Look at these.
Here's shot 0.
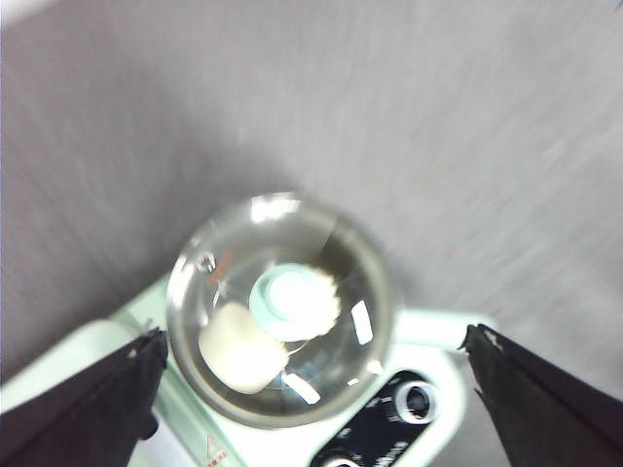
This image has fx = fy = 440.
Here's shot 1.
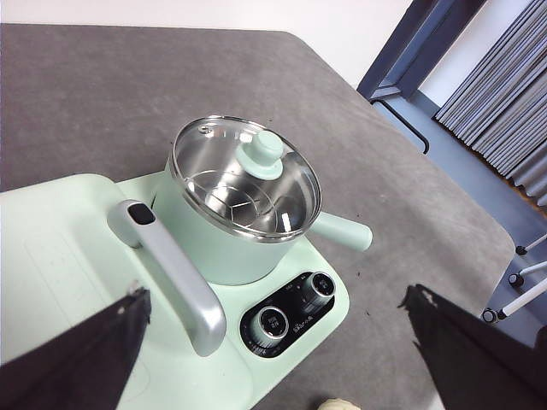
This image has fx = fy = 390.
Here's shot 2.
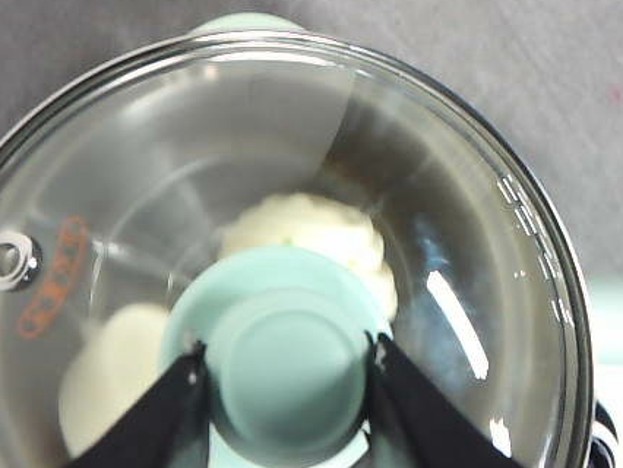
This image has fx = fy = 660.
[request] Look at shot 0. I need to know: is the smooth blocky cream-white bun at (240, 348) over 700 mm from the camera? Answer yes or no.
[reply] no
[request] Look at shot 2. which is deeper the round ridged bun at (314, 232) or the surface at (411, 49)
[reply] the surface at (411, 49)
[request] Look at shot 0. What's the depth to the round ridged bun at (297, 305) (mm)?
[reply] 257 mm
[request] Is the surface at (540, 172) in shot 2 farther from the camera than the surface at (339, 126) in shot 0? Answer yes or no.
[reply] no
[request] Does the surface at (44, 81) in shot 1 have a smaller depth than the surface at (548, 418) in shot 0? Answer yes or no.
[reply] no
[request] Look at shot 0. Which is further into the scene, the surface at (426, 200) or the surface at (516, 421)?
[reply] the surface at (426, 200)
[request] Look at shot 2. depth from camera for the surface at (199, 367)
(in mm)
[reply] 111 mm
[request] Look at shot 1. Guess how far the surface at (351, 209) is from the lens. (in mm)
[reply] 670 mm
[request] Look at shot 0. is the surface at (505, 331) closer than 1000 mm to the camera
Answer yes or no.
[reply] yes
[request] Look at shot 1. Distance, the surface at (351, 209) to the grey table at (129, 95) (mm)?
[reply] 404 mm
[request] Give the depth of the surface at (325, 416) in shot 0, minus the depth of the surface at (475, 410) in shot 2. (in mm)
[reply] 108 mm
